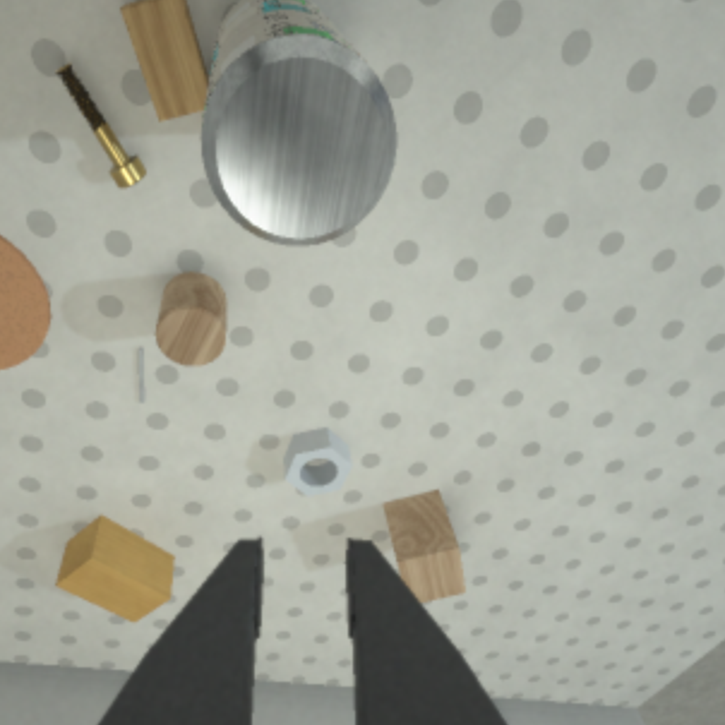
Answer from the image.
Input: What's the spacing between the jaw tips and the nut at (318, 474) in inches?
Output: 11.5
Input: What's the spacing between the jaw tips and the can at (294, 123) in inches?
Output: 4.3
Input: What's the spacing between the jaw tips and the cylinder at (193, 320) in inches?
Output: 8.0
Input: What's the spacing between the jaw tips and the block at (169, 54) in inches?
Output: 8.8
